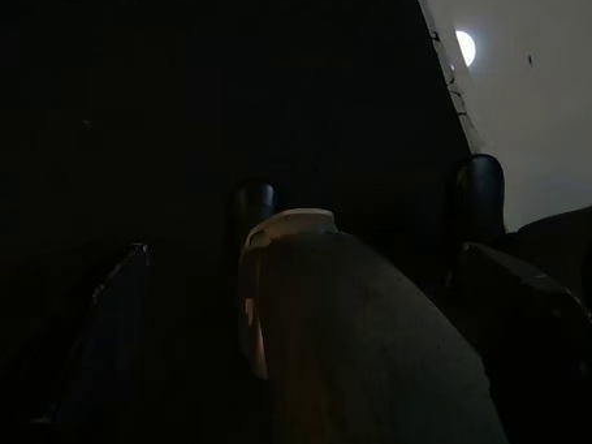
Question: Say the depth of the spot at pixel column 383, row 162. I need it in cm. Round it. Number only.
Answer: 65

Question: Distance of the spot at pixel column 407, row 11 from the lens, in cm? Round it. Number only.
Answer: 64

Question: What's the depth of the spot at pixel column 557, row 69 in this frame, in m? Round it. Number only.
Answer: 0.66

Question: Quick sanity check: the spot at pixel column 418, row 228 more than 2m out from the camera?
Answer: No.

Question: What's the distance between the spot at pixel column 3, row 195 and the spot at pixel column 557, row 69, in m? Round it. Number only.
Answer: 0.67

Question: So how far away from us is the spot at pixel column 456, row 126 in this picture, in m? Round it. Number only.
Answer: 0.66

